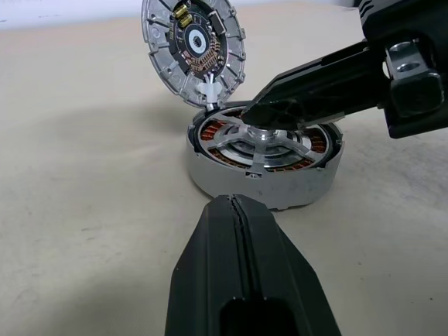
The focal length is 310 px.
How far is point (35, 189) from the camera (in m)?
0.19
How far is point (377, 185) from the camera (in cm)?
18.8
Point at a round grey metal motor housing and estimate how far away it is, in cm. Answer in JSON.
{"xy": [296, 183], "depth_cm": 15.8}
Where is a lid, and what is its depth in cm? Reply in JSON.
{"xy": [193, 35], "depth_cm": 20.5}
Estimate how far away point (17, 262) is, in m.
0.14
